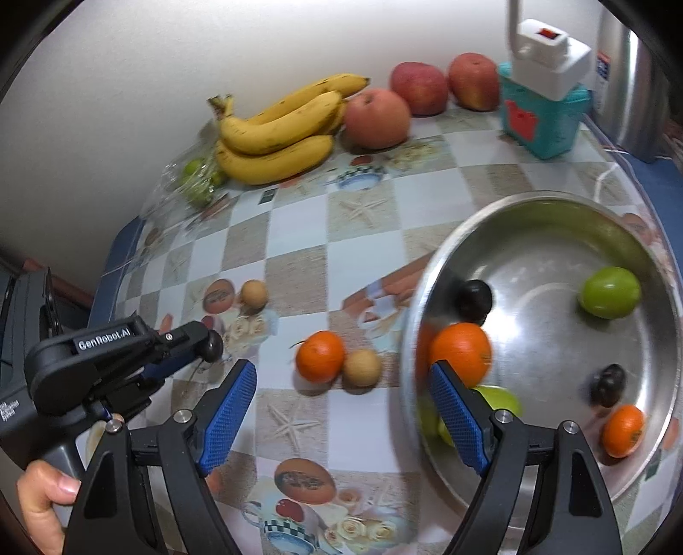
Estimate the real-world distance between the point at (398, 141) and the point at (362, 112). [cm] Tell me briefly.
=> 5.2 cm or so.
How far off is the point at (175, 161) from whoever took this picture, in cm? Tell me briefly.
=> Roughly 38.7 cm.
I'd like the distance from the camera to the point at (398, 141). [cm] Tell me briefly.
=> Close to 24.1 cm.
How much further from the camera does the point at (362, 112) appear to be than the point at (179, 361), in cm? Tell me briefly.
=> The point at (362, 112) is 4.2 cm farther back.
